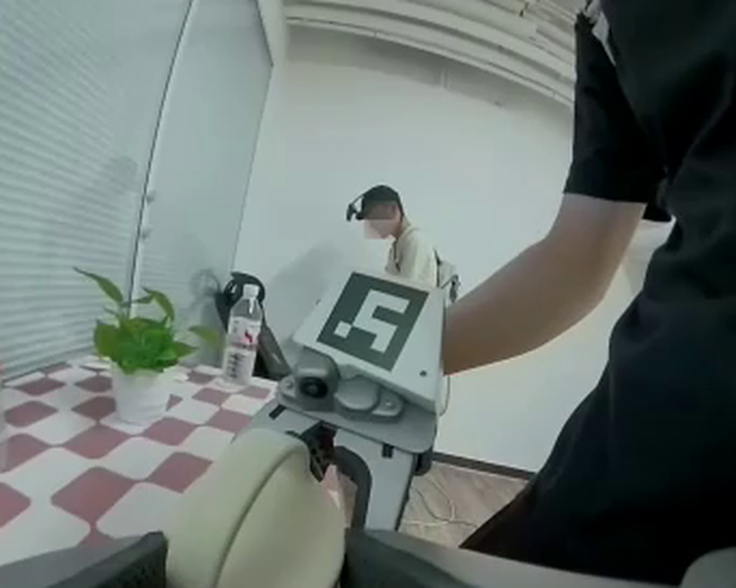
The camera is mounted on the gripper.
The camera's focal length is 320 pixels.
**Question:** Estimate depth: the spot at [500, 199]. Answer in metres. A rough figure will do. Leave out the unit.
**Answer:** 2.4

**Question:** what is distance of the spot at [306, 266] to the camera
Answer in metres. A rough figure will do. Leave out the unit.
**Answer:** 2.0

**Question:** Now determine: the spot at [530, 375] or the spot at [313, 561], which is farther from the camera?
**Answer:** spot at [530, 375]

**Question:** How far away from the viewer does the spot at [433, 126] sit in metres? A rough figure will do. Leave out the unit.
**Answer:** 2.3

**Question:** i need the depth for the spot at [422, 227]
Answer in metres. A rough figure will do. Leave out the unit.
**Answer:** 2.2

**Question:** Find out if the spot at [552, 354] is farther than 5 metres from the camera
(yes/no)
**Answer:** No.

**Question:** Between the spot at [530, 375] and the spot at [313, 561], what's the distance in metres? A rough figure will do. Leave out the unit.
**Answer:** 2.6

